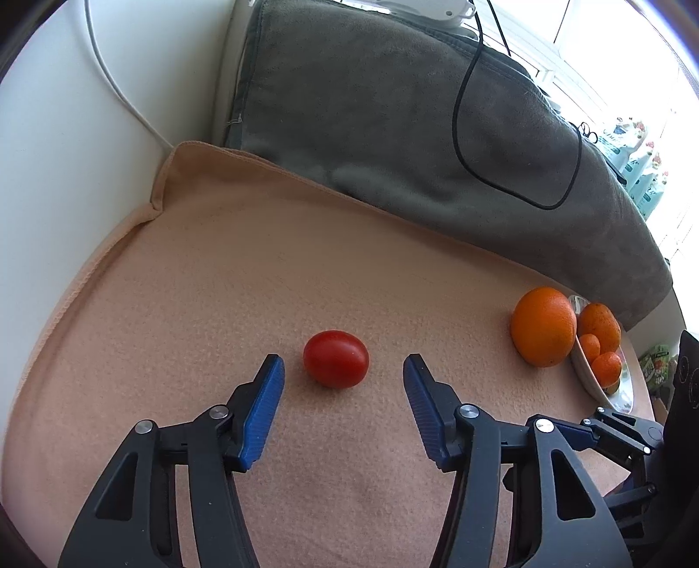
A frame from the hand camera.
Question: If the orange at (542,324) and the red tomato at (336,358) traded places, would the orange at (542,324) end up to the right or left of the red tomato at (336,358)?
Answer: Left

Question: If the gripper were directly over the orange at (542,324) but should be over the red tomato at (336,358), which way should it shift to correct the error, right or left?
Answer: Left

